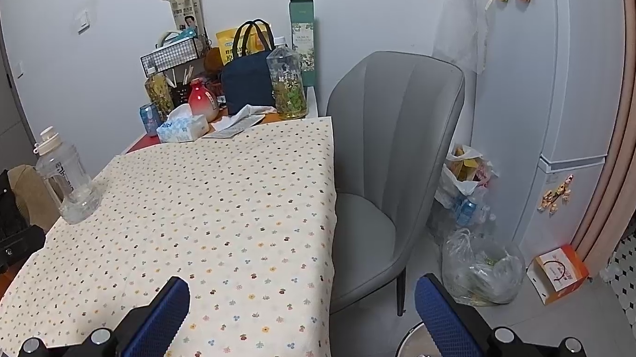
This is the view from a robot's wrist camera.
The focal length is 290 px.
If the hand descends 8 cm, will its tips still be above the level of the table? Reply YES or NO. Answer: YES.
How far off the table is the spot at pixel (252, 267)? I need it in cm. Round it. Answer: 0 cm.
